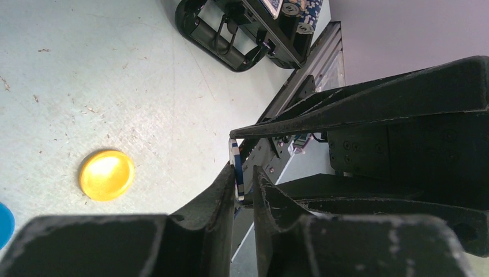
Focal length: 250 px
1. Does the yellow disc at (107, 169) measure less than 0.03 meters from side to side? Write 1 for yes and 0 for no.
0
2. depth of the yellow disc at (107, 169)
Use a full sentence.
Seen from the camera, the yellow disc at (107, 169) lies at a depth of 23.8 centimeters.
